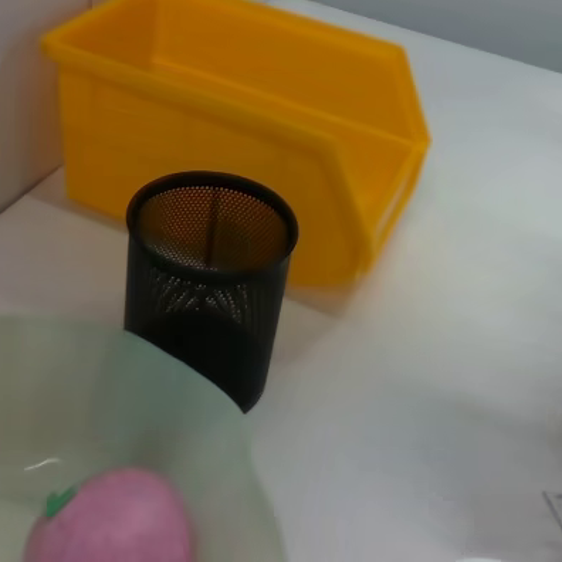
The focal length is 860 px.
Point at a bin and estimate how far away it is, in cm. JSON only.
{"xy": [244, 107], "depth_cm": 47.6}
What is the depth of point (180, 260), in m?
0.472
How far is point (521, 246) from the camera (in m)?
0.612
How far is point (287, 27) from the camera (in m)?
0.583
